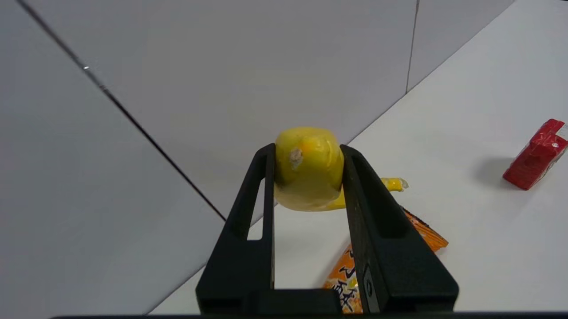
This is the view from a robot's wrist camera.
In this image, the depth of the surface at (65,220) is roughly 26 centimetres.
In this image, the depth of the surface at (127,240) is roughly 32 centimetres.
In this image, the depth of the surface at (397,276) is roughly 7 centimetres.
